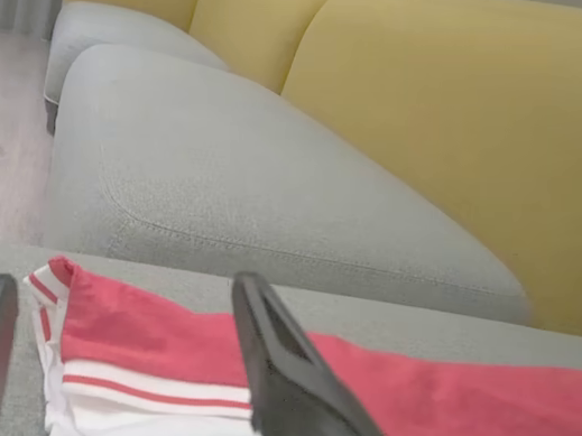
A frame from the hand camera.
Q1. How much distance separates the camera from the spot at pixel (122, 211)?
(a) 39.8 in (b) 11.4 in (c) 21.3 in
A1. c

Q2. How far do you reckon the spot at pixel (219, 86) is from the spot at pixel (122, 211)?
(a) 27.2 in (b) 85.8 in (c) 48.3 in
A2. a

Q3. How far into the scene is the spot at pixel (350, 101), counting from the camera?
(a) 51.7 in (b) 72.8 in
A3. a

